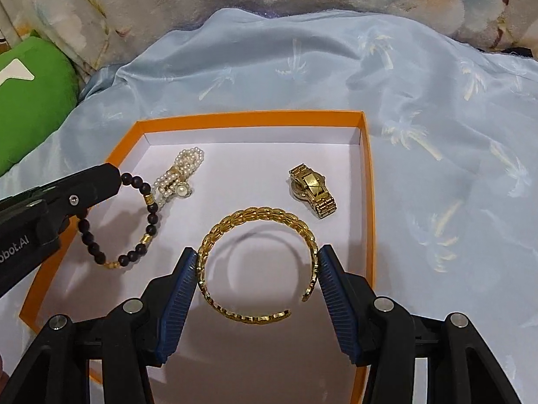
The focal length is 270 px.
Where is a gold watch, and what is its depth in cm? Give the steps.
Location: (311, 188)
Edge pixels: (297, 198), (325, 184)
Span in pixels = √((325 − 297)² + (198 − 184)²) = 31 px
True span ≈ 2.1 cm
Depth = focal length × true span / span in pixels = 270 × 2.1 / 31 = 18.3 cm
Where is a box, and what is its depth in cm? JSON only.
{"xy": [252, 118], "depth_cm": 20.9}
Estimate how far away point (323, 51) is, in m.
0.24
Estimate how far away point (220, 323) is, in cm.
13.4
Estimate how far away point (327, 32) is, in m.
0.23
